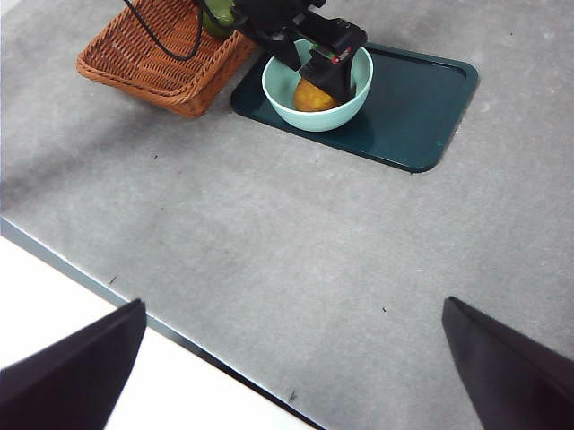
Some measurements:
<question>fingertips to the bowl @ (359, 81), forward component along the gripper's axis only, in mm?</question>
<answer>363</answer>
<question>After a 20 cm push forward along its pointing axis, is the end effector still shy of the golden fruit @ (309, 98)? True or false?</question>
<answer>true</answer>
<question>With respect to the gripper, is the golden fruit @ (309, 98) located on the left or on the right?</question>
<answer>right</answer>
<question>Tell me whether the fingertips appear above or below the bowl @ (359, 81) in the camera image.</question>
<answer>below</answer>
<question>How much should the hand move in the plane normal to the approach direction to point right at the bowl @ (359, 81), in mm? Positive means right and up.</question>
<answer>[71, 47]</answer>
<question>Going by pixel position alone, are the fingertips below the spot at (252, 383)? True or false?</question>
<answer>false</answer>
